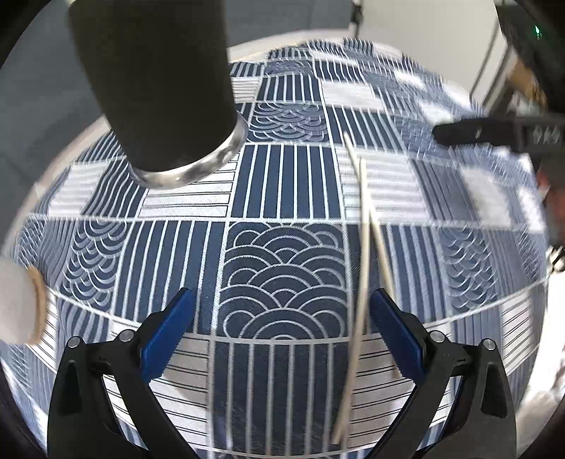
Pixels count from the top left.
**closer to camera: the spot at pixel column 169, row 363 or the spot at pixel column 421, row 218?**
spot at pixel column 169, row 363

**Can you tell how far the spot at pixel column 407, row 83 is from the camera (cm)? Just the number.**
27.0

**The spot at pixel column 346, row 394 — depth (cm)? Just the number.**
8.8

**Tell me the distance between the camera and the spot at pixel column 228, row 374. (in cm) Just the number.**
9.4

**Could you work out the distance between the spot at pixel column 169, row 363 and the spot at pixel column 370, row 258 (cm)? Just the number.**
13.6

